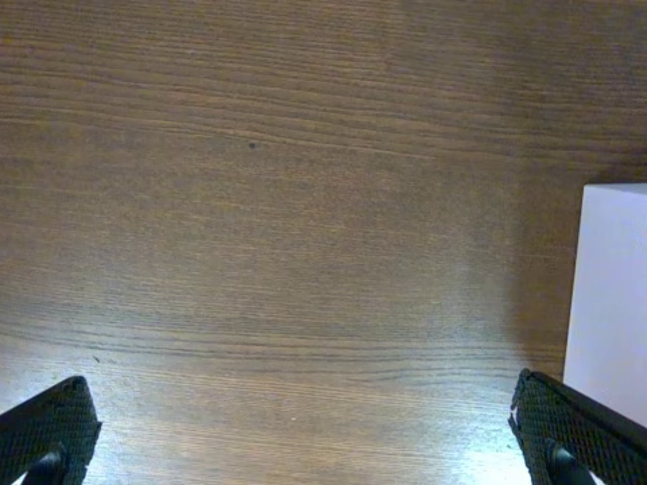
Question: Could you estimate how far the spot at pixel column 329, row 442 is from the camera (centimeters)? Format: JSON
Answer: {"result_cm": 34}

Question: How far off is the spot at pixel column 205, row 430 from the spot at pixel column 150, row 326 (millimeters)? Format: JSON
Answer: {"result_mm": 94}

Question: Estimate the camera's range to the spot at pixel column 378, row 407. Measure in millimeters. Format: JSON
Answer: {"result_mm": 336}

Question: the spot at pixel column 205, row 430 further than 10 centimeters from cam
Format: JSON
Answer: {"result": true}

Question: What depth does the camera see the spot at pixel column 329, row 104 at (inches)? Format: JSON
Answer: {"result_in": 11}

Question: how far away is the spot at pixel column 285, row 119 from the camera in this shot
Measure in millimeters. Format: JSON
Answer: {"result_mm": 291}

